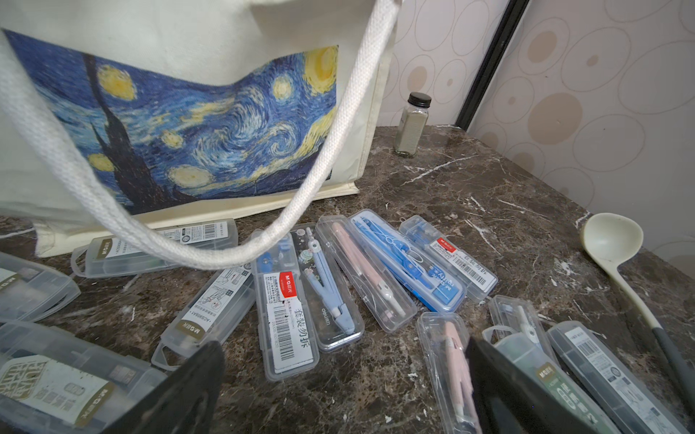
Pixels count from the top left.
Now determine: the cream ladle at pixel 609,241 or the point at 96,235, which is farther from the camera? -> cream ladle at pixel 609,241
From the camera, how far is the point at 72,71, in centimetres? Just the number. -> 14.1
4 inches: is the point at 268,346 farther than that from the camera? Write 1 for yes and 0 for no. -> 1
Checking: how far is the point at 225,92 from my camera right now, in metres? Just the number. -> 0.185
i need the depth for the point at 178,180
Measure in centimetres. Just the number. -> 21.5
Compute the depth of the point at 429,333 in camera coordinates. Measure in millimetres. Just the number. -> 226
